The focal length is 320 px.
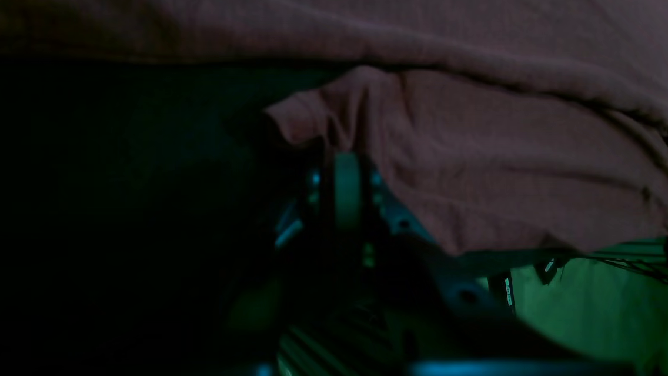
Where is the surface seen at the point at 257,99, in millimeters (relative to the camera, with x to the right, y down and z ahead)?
(-28, -33, 119)

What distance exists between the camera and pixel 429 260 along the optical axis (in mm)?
73

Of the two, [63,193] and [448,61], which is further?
[448,61]

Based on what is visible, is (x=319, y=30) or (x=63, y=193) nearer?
(x=63, y=193)

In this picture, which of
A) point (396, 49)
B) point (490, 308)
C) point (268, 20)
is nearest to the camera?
point (490, 308)

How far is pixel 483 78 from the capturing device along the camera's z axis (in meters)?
0.17

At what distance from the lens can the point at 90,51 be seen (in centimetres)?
9.9

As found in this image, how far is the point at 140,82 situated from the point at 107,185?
36mm

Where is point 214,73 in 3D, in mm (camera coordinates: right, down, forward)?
(-44, -42, 119)

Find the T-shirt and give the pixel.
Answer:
[484,153]

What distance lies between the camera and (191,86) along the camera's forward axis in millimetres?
116

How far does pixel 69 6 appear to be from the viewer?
91mm

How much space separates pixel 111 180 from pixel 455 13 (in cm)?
18.4

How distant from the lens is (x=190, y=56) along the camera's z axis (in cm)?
11.2

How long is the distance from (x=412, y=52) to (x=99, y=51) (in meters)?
0.13

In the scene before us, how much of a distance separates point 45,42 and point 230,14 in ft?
0.18

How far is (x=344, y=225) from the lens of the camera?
3.87 inches

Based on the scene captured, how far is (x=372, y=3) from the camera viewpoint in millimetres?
153
